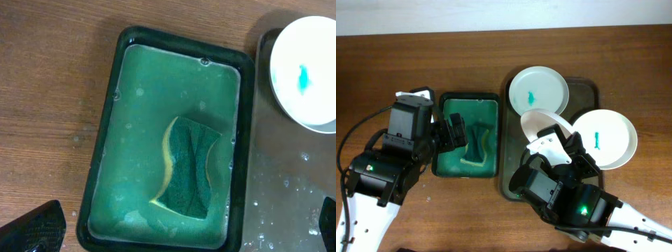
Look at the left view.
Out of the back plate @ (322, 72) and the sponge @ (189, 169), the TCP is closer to the sponge.
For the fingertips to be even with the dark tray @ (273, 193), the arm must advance 0.217 meters.
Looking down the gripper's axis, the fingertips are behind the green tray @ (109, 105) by 0.238 meters.
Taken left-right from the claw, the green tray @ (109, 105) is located 0.109 meters left.
